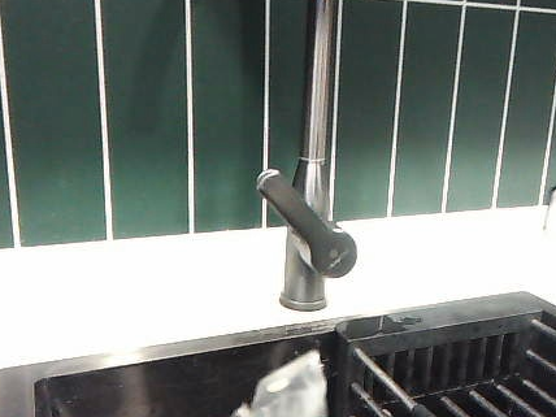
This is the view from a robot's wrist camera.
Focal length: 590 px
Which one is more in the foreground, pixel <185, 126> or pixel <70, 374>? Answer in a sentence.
Pixel <70, 374> is nearer.
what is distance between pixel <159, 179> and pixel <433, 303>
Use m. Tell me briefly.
~0.289 m
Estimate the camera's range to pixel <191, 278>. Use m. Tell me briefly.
Maybe 0.592 m.
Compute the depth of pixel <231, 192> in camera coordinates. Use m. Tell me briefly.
Depth: 0.597 m.
